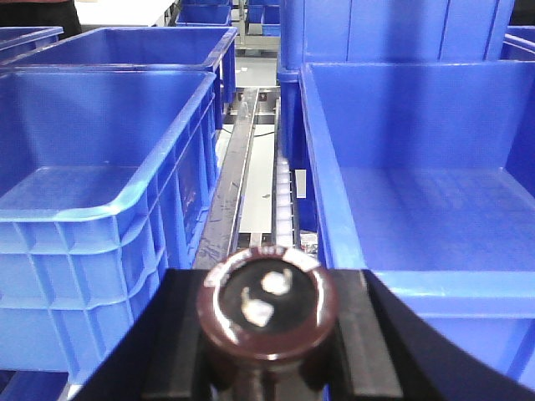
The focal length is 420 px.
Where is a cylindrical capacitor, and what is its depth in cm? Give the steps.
Pixel: (268, 301)
Edges: (201, 323), (334, 323)
Size in pixels = 334 - 201 = 133 px
True size: about 2.7 cm
Depth = focal length * true size / size in pixels = 420 * 2.7 / 133 = 8.5 cm
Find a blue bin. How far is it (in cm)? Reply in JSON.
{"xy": [422, 160], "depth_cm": 66.0}
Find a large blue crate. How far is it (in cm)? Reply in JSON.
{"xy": [109, 171], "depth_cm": 67.3}
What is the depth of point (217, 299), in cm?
8.9
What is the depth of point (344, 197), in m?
0.28
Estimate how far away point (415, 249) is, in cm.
49.4
